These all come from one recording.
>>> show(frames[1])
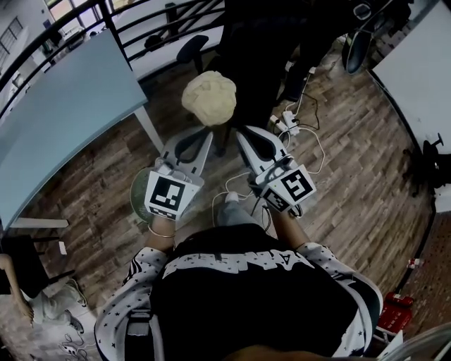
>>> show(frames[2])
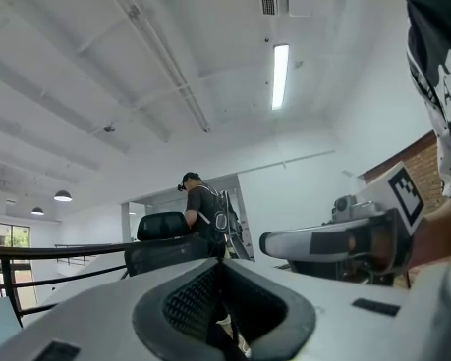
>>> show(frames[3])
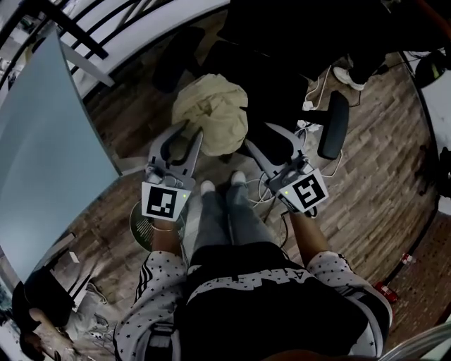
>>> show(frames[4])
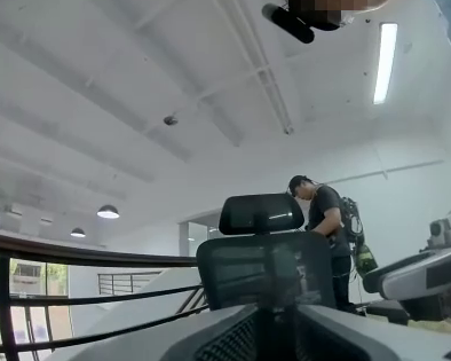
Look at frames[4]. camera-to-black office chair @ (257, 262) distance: 1.9 ft
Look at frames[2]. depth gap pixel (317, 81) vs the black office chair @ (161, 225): 5.0 ft
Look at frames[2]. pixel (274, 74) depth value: 6.0 ft
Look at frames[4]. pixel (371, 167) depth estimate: 7.5 ft
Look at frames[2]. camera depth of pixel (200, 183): 5.2 ft
